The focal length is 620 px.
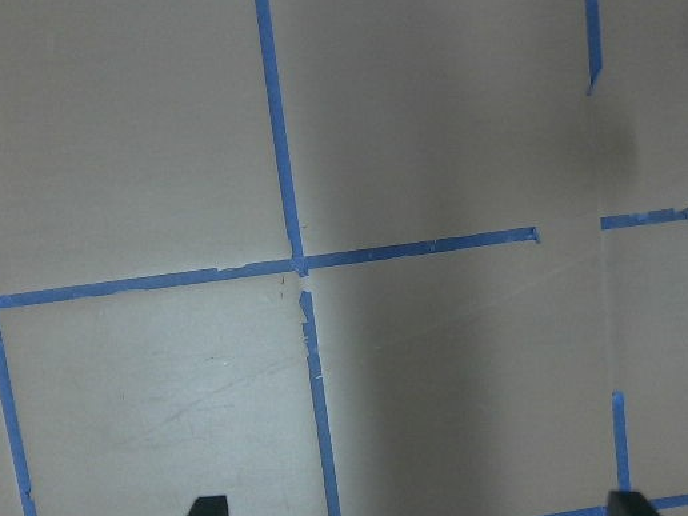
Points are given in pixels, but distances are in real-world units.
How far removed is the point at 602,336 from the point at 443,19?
273mm

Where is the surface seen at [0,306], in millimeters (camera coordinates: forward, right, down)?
(479, -261, 37)

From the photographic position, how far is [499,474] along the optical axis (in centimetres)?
49.2

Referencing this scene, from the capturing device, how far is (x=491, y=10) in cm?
46.2

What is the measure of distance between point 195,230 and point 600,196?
312 millimetres

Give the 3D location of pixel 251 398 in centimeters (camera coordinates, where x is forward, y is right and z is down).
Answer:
(48.6, -7.3, 11.0)

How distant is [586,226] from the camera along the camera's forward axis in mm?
475

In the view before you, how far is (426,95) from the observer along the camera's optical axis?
0.467 m

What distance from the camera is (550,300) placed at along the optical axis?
1.575ft

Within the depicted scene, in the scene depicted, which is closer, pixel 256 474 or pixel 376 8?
pixel 376 8

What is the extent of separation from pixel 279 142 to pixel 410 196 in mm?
106

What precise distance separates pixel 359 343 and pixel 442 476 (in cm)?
13.0

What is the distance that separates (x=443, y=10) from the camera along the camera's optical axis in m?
0.462

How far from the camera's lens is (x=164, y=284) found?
0.478 meters

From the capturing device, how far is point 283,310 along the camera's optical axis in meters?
0.480

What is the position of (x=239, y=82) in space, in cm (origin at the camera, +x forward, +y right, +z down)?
(46.5, -7.7, -13.0)

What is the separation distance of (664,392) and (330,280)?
0.285 metres

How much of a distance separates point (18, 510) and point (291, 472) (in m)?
0.219

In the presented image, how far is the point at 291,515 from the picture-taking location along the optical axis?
49.5 centimetres
